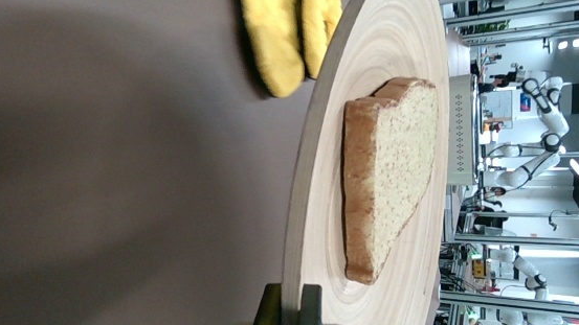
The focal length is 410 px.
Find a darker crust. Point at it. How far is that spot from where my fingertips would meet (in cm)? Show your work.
Where the fingertips would meet: pixel (291, 323), depth ≈ 16.4 cm
Darker crust: pixel (358, 198), depth ≈ 23.1 cm
Ahead = object depth − fingertip depth = 23.1 − 16.4 = 6.7 cm
Right of the fingertips ≈ 3.4 cm
Down from the fingertips ≈ -4.7 cm
Straight-line distance = √(ahead² + right² + down²) = √(6.7² + 3.4² + (-4.7)²) = 8.9 cm
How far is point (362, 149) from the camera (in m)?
0.22
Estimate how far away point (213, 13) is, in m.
0.33
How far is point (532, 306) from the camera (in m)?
1.56
